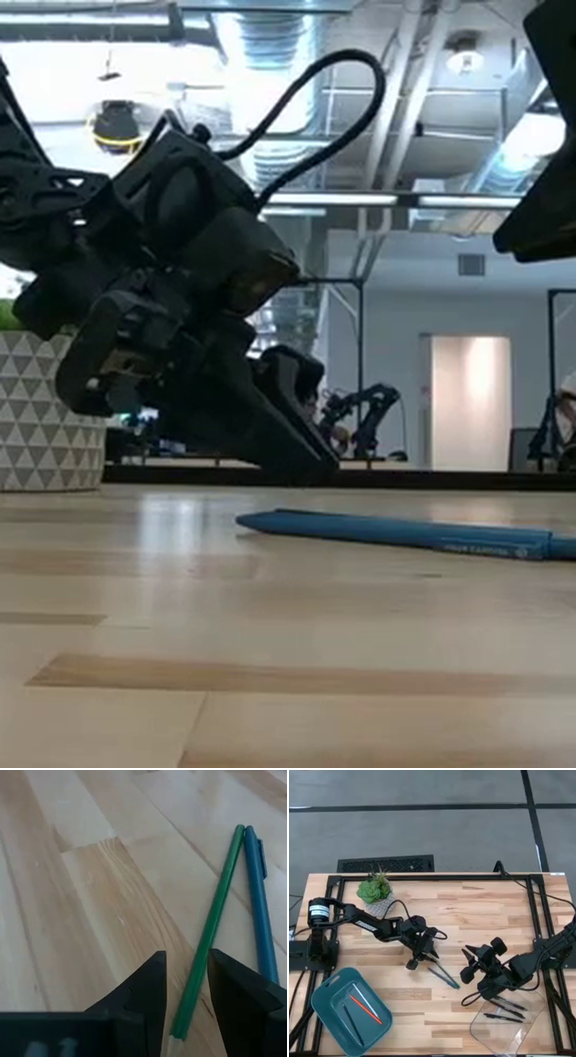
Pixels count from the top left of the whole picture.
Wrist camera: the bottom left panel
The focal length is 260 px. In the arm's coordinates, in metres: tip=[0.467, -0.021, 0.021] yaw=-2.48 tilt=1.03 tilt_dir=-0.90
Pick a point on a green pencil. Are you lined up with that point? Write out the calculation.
Green pencil: pixel (211, 921)
Where the gripper would land, going straight down: (183, 983)
Gap right in the picture ~ 0.018 m
Gap up in the picture ~ 0.038 m
Picture right, in the arm's axes = (cos(yaw), sin(yaw)) = (cos(-2.48), sin(-2.48)) = (-0.789, -0.614)
Picture up, in the arm's axes = (-sin(yaw), cos(yaw)) = (0.614, -0.789)
Move = gap right * picture right + gap up * picture up = 0.018 * (-0.789, -0.614) + 0.038 * (0.614, -0.789) = (0.009, -0.041) m
Target = tip + move = (0.467, -0.021) + (0.009, -0.041) = (0.476, -0.062) m
Length of the move = sqrt(0.009**2 + (-0.041)**2) = 0.042 m
Lined up (within 0.02 m)? 0.042 >= 0.02, so no
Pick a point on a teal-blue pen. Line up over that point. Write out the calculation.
Teal-blue pen: pixel (261, 906)
Where the gripper would land, going straight down: (183, 983)
Gap right in the picture ~ 0.049 m
Gap up in the picture ~ 0.048 m
Picture right, in the arm's axes = (cos(yaw), sin(yaw)) = (cos(-2.48), sin(-2.48)) = (-0.789, -0.614)
Picture up, in the arm's axes = (-sin(yaw), cos(yaw)) = (0.614, -0.789)
Move = gap right * picture right + gap up * picture up = 0.049 * (-0.789, -0.614) + 0.048 * (0.614, -0.789) = (-0.009, -0.068) m
Target = tip + move = (0.467, -0.021) + (-0.009, -0.068) = (0.458, -0.089) m
Length of the move = sqrt((-0.009)**2 + (-0.068)**2) = 0.069 m
Lined up to begin with (within 0.02 m)? 0.069 >= 0.02, so no
